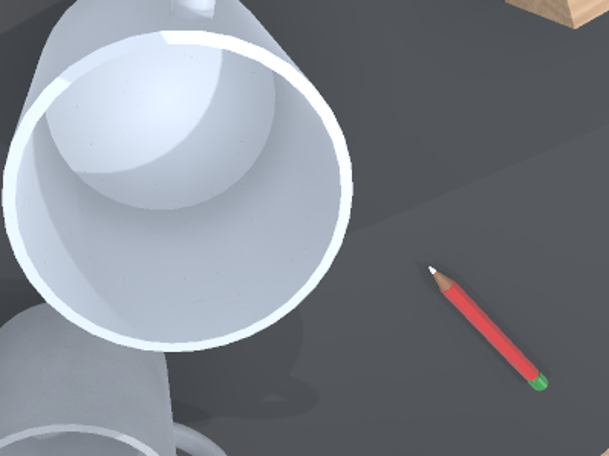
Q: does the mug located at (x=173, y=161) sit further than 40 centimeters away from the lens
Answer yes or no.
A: no
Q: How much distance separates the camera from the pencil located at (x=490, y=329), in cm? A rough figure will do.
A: 33 centimeters
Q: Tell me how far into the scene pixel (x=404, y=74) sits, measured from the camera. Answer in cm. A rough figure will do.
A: 28 centimeters
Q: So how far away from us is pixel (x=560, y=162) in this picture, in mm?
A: 309 millimeters
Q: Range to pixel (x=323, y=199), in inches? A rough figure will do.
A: 8 inches
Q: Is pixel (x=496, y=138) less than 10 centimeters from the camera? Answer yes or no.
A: no
